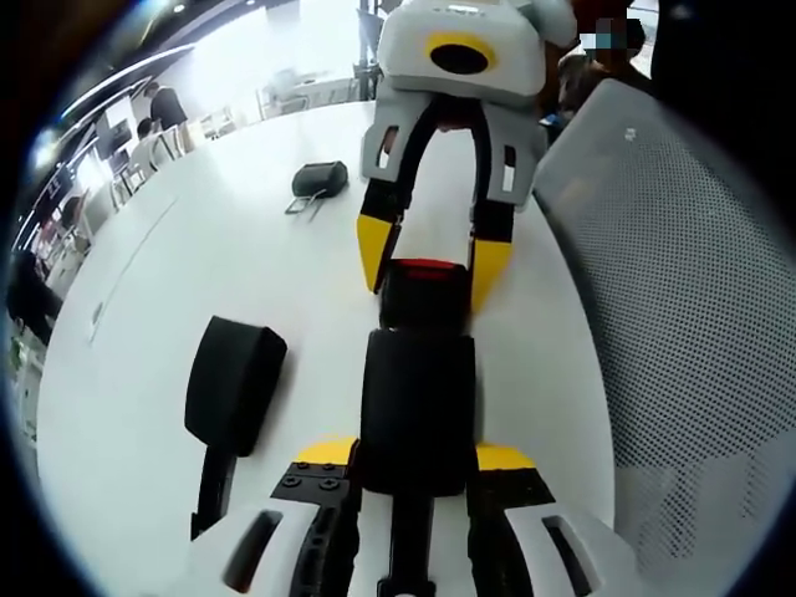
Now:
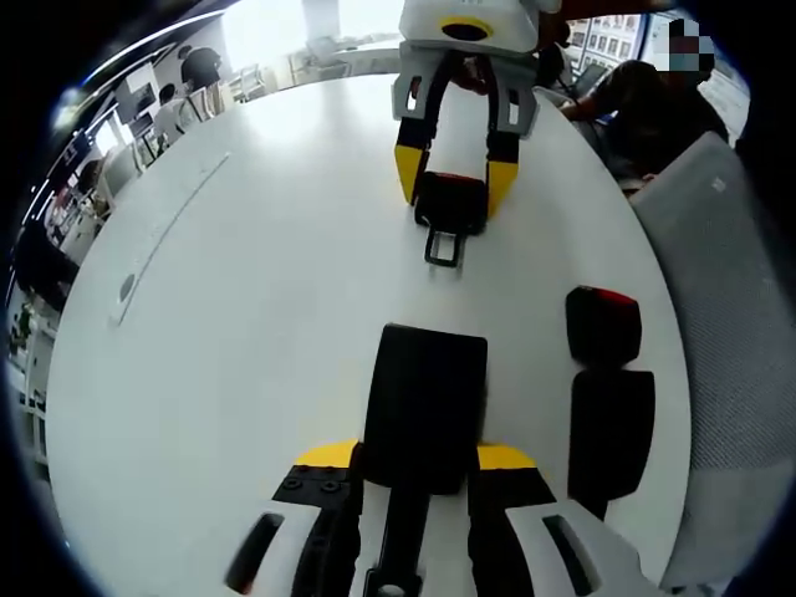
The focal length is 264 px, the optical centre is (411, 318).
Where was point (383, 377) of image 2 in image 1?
moved
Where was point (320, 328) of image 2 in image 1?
[196, 325]
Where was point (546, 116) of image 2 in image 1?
hidden
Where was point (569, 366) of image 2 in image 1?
hidden
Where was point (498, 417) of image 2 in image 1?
[300, 389]
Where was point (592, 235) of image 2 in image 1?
[455, 215]
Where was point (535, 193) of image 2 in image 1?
hidden
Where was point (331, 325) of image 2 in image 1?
[203, 321]
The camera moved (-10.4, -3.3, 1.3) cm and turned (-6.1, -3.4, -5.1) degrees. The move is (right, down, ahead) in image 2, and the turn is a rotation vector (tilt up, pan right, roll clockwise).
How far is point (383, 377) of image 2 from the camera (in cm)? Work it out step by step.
Same point in image 1: it moved, so can't triangulate
Estimated depth ≈ 11.1 cm
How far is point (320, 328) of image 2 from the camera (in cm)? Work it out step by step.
Same point in image 1: (196, 325)
Lens distortion: too large to triangulate
Estimated depth ≈ 15.2 cm
